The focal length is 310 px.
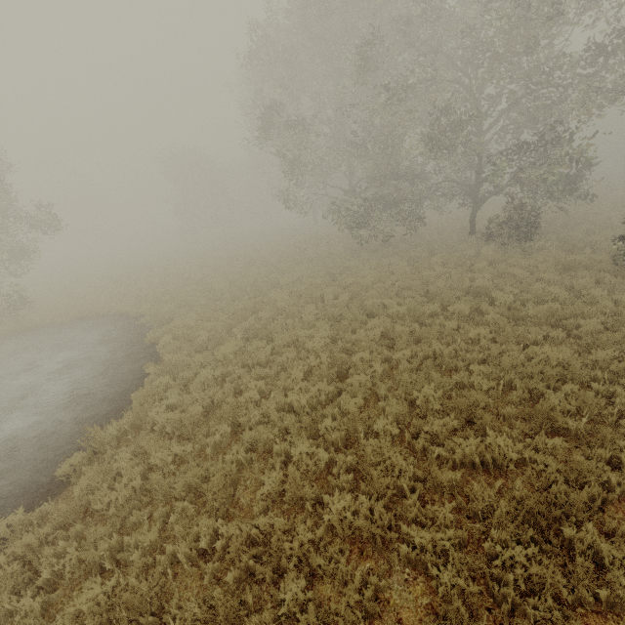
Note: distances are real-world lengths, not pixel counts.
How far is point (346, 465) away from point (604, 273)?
1211cm

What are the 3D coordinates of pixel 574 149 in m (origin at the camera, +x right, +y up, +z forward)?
(10.91, 6.76, 13.00)

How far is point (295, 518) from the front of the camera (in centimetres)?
502

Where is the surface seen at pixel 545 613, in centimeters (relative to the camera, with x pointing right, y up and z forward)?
(249, -322, 334)

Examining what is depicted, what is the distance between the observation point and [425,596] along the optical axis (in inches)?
151

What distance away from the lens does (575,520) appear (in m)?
4.14

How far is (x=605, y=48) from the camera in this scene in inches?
473

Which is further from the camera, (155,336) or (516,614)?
(155,336)

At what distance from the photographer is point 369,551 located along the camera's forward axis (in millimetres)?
4406

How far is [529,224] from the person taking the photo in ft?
52.8

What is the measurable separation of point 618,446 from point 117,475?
29.6ft

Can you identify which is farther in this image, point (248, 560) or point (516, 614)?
point (248, 560)

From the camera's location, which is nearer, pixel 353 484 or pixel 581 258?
pixel 353 484

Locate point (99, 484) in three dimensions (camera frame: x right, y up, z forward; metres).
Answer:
(-3.94, -3.18, 5.77)

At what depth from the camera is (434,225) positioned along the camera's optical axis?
25.5 meters

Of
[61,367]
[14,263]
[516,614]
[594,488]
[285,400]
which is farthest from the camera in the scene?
[14,263]

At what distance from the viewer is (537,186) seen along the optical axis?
56.0 ft

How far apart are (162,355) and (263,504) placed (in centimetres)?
792

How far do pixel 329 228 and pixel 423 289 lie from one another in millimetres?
23423

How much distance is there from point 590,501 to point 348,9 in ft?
72.4

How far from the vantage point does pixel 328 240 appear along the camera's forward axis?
25656 millimetres

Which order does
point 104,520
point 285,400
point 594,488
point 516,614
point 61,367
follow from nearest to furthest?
point 516,614 < point 594,488 < point 104,520 < point 285,400 < point 61,367
